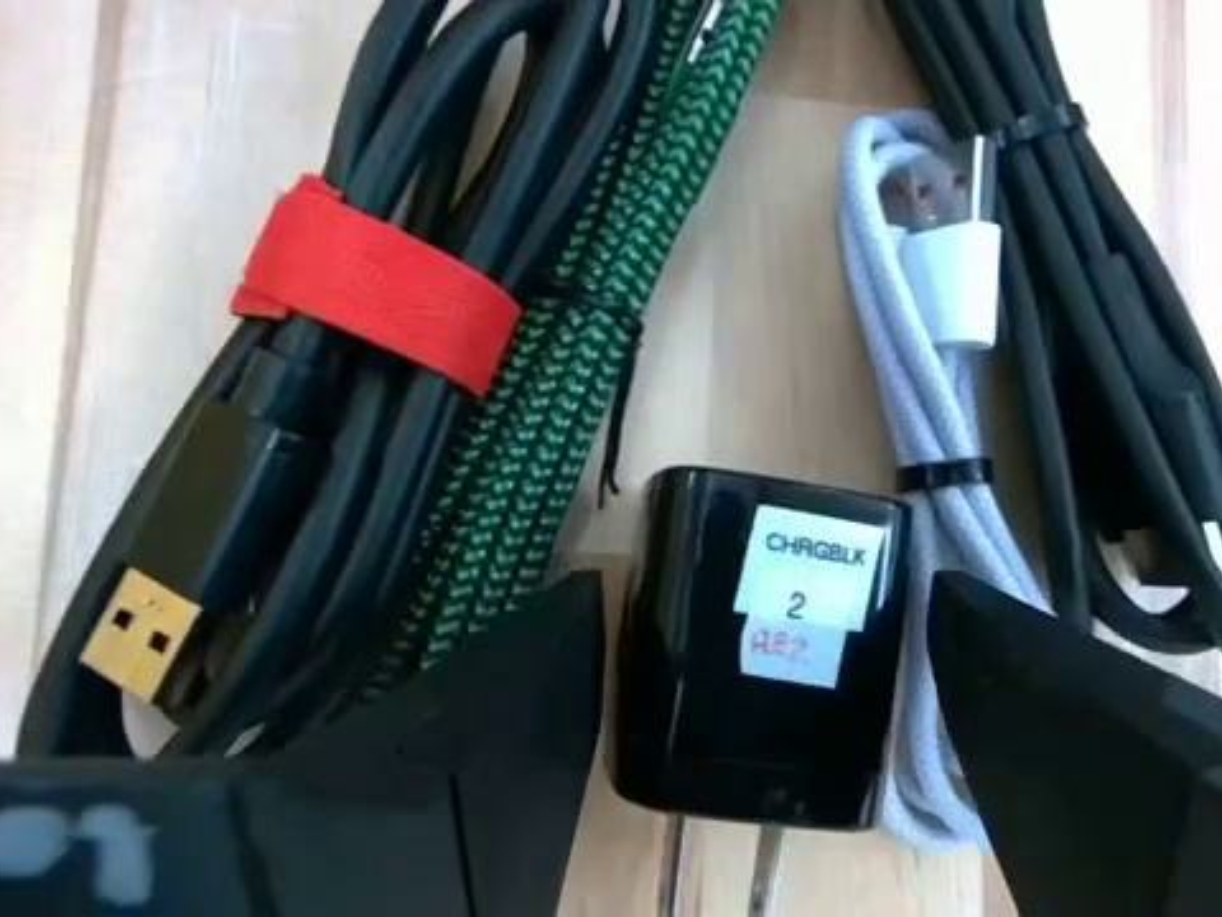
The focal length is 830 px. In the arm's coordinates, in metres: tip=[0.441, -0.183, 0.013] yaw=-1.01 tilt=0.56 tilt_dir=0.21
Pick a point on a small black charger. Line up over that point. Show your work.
Small black charger: at (754, 648)
Going straight down, the gripper lands at: (774, 608)
Error right in the image ≈ -0.007 m
Error up in the image ≈ -0.004 m
Image right, in the arm's axes = (cos(yaw), sin(yaw)) = (cos(-1.01), sin(-1.01)) = (0.532, -0.847)
Image up, in the arm's axes = (-sin(yaw), cos(yaw)) = (0.847, 0.532)
Move = error right · image right + error up · image up = -0.007 · (0.532, -0.847) + (-0.004) · (0.847, 0.532) = (-0.007, 0.004) m
Goal = tip + move = (0.441, -0.183) + (-0.007, 0.004) = (0.434, -0.179) m
Length of the move = √((-0.007)² + 0.004²) = 0.008 m
Lined up to begin with (within 0.02 m)? 0.008 < 0.02, so yes
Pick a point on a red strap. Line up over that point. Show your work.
Red strap: at (375, 281)
Going straight down, the gripper lands at: (774, 608)
Error right in the image ≈ -0.051 m
Error up in the image ≈ 0.038 m
Image right, in the arm's axes = (cos(yaw), sin(yaw)) = (cos(-1.01), sin(-1.01)) = (0.532, -0.847)
Image up, in the arm's axes = (-sin(yaw), cos(yaw)) = (0.847, 0.532)
Move = error right · image right + error up · image up = -0.051 · (0.532, -0.847) + 0.038 · (0.847, 0.532) = (0.005, 0.063) m
Goal = tip + move = (0.441, -0.183) + (0.005, 0.063) = (0.446, -0.120) m
Length of the move = √(0.005² + 0.063²) = 0.063 m
Lined up to begin with (within 0.02 m)? 0.063 ≥ 0.02, so no
